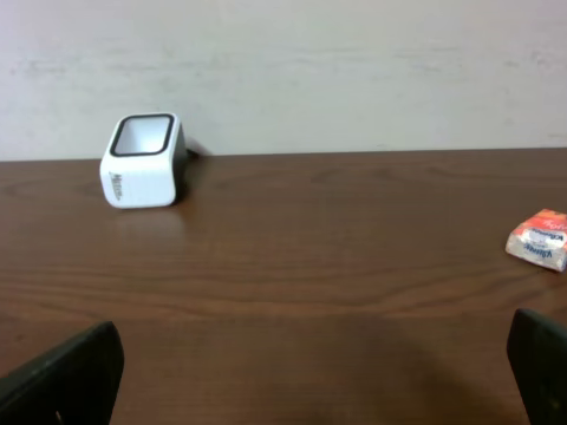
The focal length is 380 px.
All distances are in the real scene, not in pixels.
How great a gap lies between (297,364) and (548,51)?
21.80 inches

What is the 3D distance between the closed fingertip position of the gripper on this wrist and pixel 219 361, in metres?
0.217

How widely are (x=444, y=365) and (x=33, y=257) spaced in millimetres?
416

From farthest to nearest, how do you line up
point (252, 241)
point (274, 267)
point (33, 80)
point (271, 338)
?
point (33, 80)
point (252, 241)
point (274, 267)
point (271, 338)

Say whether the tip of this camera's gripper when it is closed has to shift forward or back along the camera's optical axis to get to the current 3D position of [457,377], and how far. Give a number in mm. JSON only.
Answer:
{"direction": "forward", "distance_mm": 166}

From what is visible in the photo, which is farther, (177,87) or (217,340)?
(177,87)

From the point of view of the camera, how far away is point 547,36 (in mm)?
508

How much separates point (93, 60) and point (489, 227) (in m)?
0.569

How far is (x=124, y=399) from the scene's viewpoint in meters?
0.271

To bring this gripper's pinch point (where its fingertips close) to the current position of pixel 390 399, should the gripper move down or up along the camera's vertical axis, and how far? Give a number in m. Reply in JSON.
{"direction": "down", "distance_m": 0.091}

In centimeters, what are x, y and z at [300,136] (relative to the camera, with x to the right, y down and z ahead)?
(2.8, -11.9, 60.0)

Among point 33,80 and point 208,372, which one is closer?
point 208,372

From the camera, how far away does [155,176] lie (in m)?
0.466

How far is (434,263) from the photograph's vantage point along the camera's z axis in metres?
0.366

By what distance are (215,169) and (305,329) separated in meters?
0.341

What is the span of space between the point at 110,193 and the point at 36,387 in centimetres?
44.7

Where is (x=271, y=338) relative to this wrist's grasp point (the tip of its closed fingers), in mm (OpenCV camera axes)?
(-15, 65, 211)

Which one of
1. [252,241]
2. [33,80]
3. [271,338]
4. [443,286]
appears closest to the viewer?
[271,338]

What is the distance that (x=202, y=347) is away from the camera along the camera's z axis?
30.3 cm

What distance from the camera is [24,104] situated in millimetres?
601

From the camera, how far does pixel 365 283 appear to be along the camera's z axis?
34.9 cm

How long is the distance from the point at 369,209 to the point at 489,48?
0.300m

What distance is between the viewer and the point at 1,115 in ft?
2.010

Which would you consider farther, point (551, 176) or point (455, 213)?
point (551, 176)

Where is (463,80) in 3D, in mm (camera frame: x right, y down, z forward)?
(265, -193, 543)

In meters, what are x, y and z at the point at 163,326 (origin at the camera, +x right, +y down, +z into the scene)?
(-0.099, 0.095, 0.325)

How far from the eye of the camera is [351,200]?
48.1cm
